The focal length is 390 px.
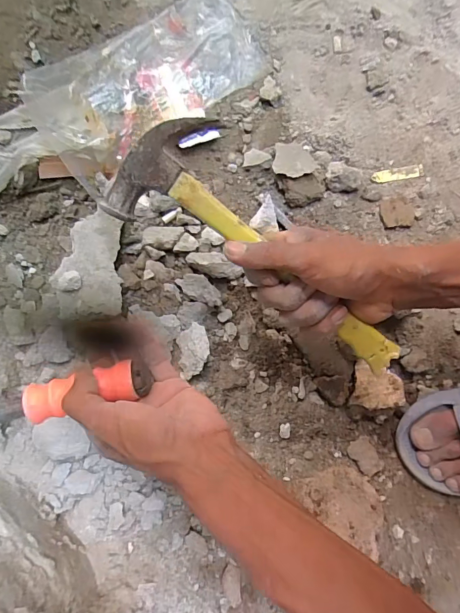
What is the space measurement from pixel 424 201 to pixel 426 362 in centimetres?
19.2

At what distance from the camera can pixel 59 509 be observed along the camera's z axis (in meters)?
0.427

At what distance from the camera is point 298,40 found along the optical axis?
19.92 inches

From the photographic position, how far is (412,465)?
16.40 inches

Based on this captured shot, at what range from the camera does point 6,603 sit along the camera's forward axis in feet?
0.998

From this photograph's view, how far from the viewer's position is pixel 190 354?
0.414 metres

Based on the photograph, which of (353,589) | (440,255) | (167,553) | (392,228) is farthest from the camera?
(392,228)

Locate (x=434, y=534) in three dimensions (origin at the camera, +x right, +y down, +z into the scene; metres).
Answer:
(0.212, 0.236, 0.399)

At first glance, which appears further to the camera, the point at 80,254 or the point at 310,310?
the point at 80,254

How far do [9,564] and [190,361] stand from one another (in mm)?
233

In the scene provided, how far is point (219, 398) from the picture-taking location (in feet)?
1.365

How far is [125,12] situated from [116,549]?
647 millimetres

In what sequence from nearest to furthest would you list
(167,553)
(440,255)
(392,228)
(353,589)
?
(353,589) → (440,255) → (167,553) → (392,228)

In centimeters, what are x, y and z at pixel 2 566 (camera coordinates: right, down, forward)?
(-19.2, 22.0, 33.3)

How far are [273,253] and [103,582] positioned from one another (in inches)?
14.29

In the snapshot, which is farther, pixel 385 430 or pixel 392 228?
pixel 392 228

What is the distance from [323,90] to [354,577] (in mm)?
517

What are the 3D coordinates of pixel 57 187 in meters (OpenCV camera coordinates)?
(-0.208, -0.143, 0.480)

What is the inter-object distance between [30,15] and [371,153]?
478mm

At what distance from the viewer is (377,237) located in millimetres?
468

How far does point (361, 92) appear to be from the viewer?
19.58 inches

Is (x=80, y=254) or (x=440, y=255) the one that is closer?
(x=440, y=255)

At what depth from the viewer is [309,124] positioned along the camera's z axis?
1.629ft
